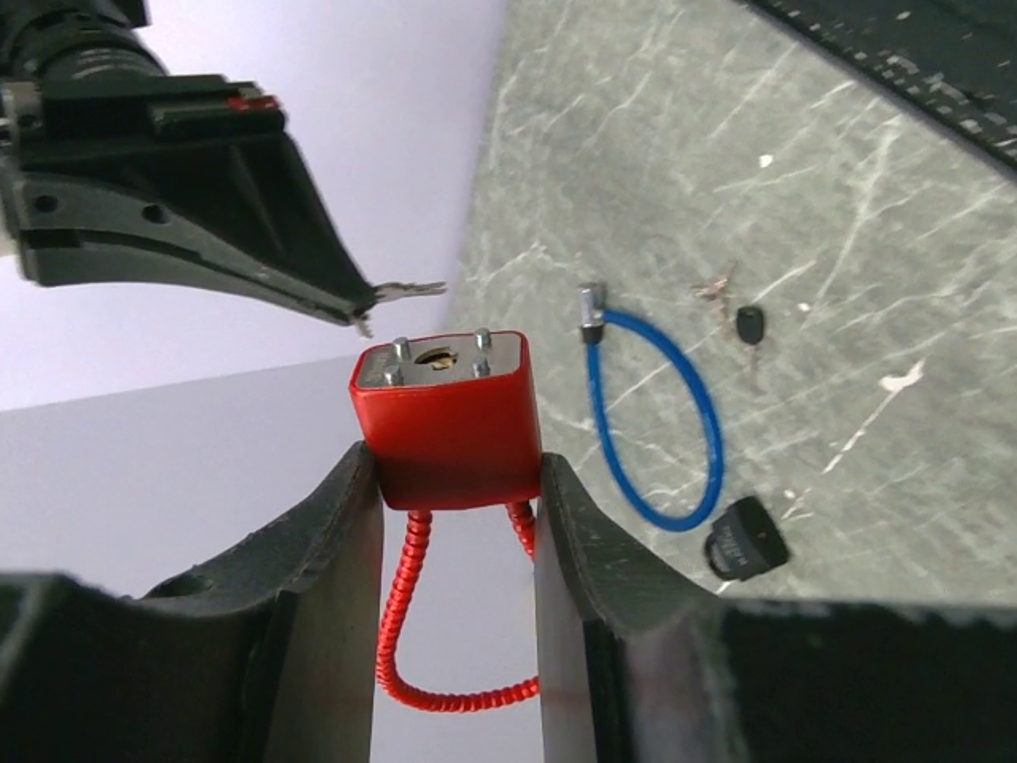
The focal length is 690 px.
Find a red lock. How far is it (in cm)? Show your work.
Location: (442, 388)
Edge pixels: (364, 432), (536, 411)
Size in pixels = sqrt((536 - 364)**2 + (432 - 411)**2) = 173 px
Actual size ~ 3.3 cm
Distance = focal length * actual size / size in pixels = 690 * 3.3 / 173 = 13.2 cm
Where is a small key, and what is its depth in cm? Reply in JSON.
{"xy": [750, 318], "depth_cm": 51.5}
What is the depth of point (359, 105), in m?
0.829
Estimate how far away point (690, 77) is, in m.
0.533
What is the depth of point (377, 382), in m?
0.127
